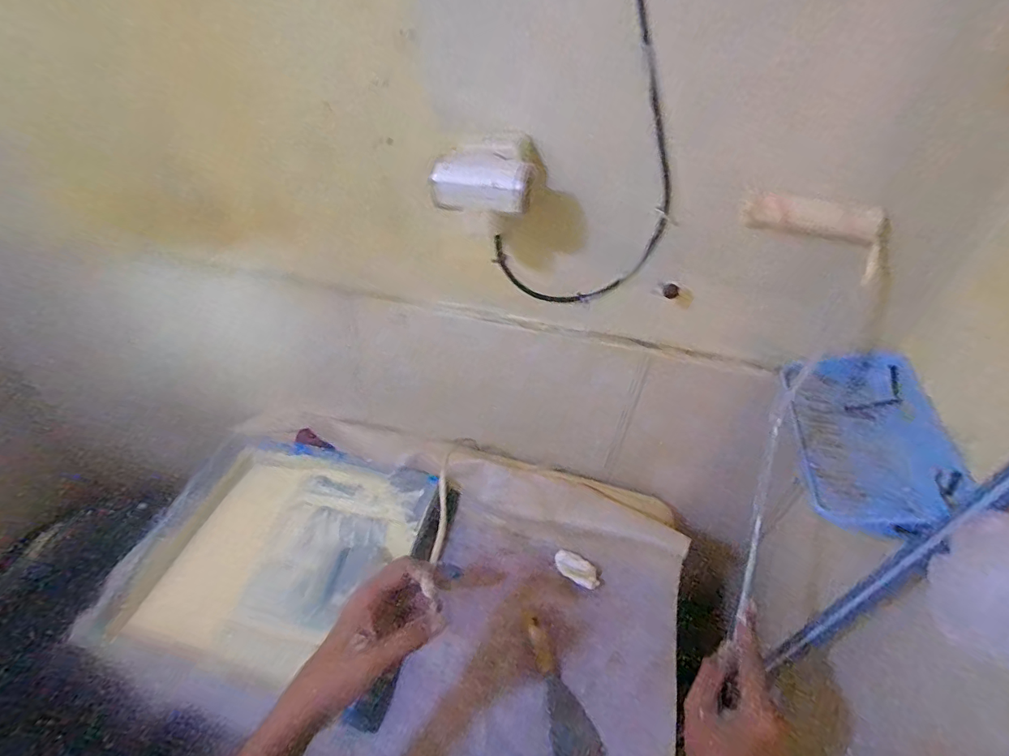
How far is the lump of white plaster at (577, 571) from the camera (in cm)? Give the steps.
Opposite edges: (554, 555), (600, 583)
Actual size ~ 7.0 cm
Size in pixels = sqrt((600 - 554)**2 + (583 - 555)**2) = 54 px
Focal length ~ 490 px
Depth = focal length * actual size / size in pixels = 490 * 7.0 / 54 = 63.5 cm
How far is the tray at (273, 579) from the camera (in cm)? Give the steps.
Opposite edges: (70, 637), (433, 481)
Actual size ~ 50.7 cm
Size in pixels = sqrt((433 - 70)**2 + (637 - 481)**2) = 395 px
Depth = focal length * actual size / size in pixels = 490 * 50.7 / 395 = 62.9 cm
